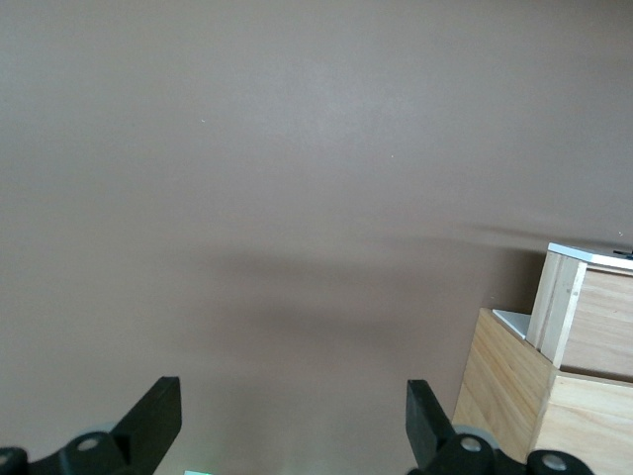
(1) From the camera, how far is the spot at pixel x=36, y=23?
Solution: roughly 20.8 inches
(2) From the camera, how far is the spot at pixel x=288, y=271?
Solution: roughly 23.2 inches
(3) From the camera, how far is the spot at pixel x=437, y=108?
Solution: roughly 21.2 inches
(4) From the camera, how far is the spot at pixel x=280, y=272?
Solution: roughly 23.2 inches
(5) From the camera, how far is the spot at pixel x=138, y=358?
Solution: roughly 24.5 inches
